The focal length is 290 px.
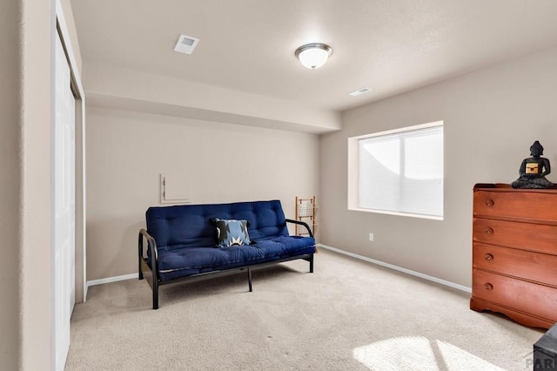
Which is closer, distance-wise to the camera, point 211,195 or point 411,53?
point 411,53

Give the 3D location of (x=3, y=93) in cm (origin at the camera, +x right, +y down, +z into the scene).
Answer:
(-74, -25, 78)

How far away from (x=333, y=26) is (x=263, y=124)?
234 cm

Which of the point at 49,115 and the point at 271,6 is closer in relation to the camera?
the point at 49,115

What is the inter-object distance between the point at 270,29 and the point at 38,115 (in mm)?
1862

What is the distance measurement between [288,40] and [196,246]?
253 cm

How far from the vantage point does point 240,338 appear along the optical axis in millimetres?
2262

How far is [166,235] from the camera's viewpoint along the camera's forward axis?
11.4ft

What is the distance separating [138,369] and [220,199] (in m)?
2.67

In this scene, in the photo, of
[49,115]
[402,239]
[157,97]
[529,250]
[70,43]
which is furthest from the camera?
[402,239]

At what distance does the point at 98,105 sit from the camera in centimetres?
345

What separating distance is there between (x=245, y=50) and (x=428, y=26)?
1.56m

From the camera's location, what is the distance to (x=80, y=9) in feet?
6.92

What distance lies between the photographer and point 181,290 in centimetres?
326

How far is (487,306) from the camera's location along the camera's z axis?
8.79 feet

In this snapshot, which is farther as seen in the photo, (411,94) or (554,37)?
(411,94)

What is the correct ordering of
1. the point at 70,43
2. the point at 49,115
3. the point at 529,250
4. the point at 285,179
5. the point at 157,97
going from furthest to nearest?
the point at 285,179 → the point at 157,97 → the point at 529,250 → the point at 70,43 → the point at 49,115

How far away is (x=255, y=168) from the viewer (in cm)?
468

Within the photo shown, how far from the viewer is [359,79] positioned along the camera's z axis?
3.47 m

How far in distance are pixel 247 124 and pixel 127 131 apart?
1654 millimetres

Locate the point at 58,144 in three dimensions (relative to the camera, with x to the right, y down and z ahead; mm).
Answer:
(-1343, -253, 1776)

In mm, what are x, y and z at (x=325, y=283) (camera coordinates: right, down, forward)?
(565, 1167, 3465)

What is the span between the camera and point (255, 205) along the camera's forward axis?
169 inches
